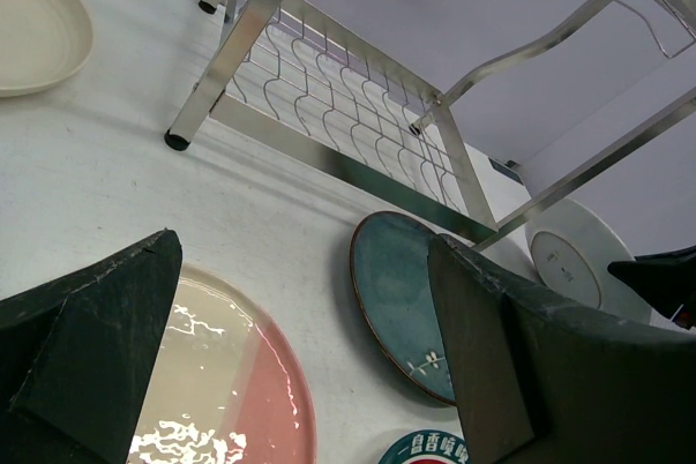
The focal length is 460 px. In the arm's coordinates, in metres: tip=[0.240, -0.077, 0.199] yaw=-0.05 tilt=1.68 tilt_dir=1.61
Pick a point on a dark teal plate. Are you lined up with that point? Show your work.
Dark teal plate: at (389, 249)
Where the gripper would land if it went straight down: (106, 420)
Gap right in the image ≈ 0.224 m
Gap up in the image ≈ 0.224 m
Image right, in the arm's axes = (cos(yaw), sin(yaw)) = (cos(-0.05), sin(-0.05)) = (0.999, -0.050)
Image up, in the arm's axes = (-sin(yaw), cos(yaw)) = (0.050, 0.999)
Move = gap right × image right + gap up × image up = 0.224 × (0.999, -0.050) + 0.224 × (0.050, 0.999) = (0.235, 0.213) m
Goal = tip + move = (0.240, -0.077) + (0.235, 0.213) = (0.475, 0.136) m
Length of the move = √(0.235² + 0.213²) = 0.317 m
Lined up (within 0.02 m)? 0.317 ≥ 0.02, so no
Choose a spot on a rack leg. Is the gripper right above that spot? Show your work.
Rack leg: at (196, 105)
Where the gripper would land if it went straight down: (106, 420)
Gap right in the image ≈ -0.026 m (as if seen from straight overhead; perspective puts the point's pixel right of the landing spot)
Gap up in the image ≈ 0.234 m
Image right, in the arm's axes = (cos(yaw), sin(yaw)) = (cos(-0.05), sin(-0.05)) = (0.999, -0.050)
Image up, in the arm's axes = (-sin(yaw), cos(yaw)) = (0.050, 0.999)
Move = gap right × image right + gap up × image up = -0.026 × (0.999, -0.050) + 0.234 × (0.050, 0.999) = (-0.014, 0.235) m
Goal = tip + move = (0.240, -0.077) + (-0.014, 0.235) = (0.226, 0.158) m
Length of the move = √((-0.014)² + 0.235²) = 0.235 m
Lined up (within 0.02 m)? 0.235 ≥ 0.02, so no
